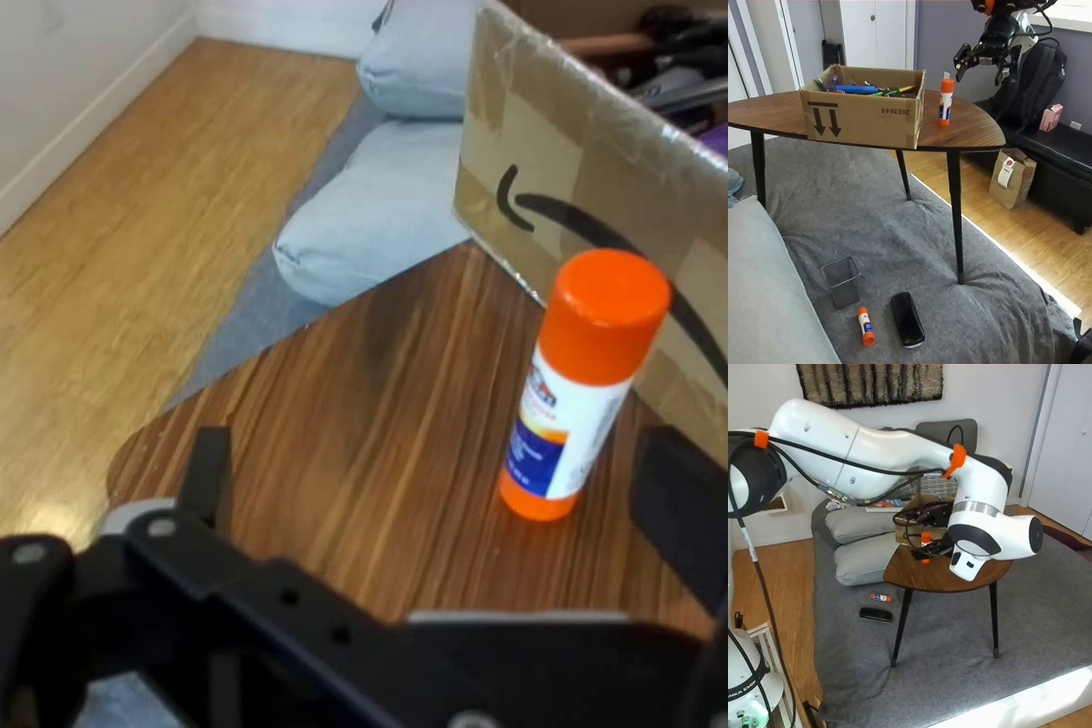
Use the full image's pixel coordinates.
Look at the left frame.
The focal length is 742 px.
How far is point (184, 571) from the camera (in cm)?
10.3
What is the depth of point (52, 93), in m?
2.077
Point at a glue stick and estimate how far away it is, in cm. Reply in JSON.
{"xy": [568, 406], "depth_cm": 20.0}
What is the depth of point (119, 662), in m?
0.117
